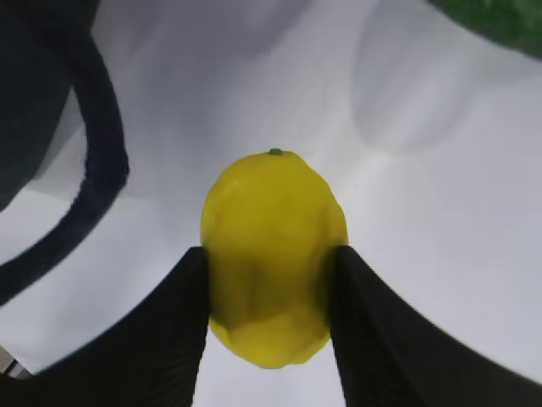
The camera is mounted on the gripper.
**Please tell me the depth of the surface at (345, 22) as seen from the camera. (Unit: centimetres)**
Roughly 18.6 centimeters.

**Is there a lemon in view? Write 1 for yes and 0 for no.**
1

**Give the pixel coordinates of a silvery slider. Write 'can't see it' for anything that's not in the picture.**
can't see it

